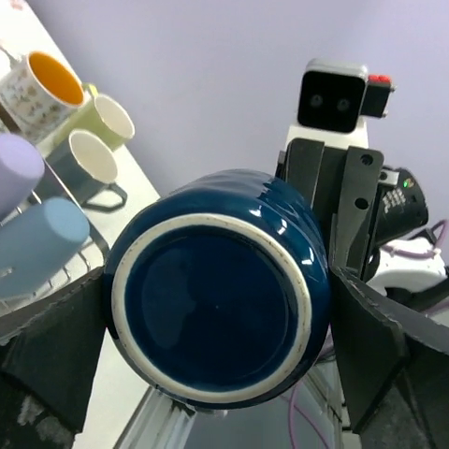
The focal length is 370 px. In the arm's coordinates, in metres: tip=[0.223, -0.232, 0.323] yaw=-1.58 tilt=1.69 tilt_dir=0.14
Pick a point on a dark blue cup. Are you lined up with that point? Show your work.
Dark blue cup: pixel (217, 292)
Where the gripper would land if lowered vertically: (216, 287)
Error right in the picture ≈ -0.015 m
Error up in the picture ≈ -0.021 m
Picture right, in the arm's axes = (cos(yaw), sin(yaw)) = (cos(-1.58), sin(-1.58)) = (-0.009, -1.000)
Picture up, in the arm's axes = (-sin(yaw), cos(yaw)) = (1.000, -0.009)
Move = error right * picture right + error up * picture up = -0.015 * (-0.009, -1.000) + (-0.021) * (1.000, -0.009) = (-0.021, 0.015) m
Target = tip + move = (0.223, -0.232) + (-0.021, 0.015) = (0.202, -0.217) m
Length of the move = sqrt((-0.021)^2 + 0.015^2) = 0.026 m
Lined up (within 0.02 m)? 0.026 >= 0.02, so no
